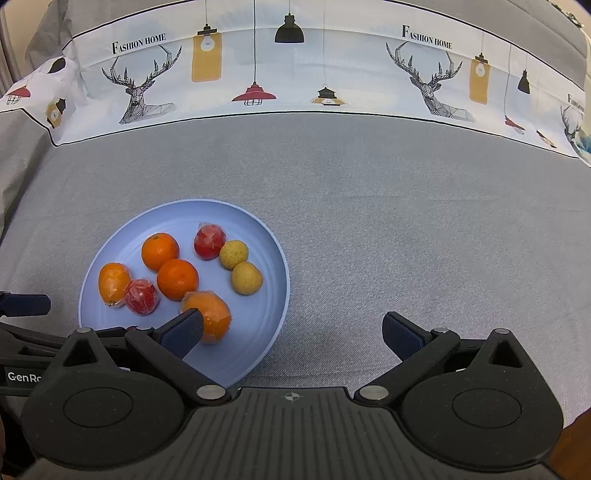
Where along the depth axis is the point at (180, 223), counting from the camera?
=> approximately 27.0 cm
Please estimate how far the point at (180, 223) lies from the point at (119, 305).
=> approximately 10.5 cm
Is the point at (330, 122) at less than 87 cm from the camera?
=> yes
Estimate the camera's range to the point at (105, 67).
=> approximately 40.7 cm
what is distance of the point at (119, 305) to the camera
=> approximately 21.0 cm
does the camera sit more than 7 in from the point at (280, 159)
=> yes
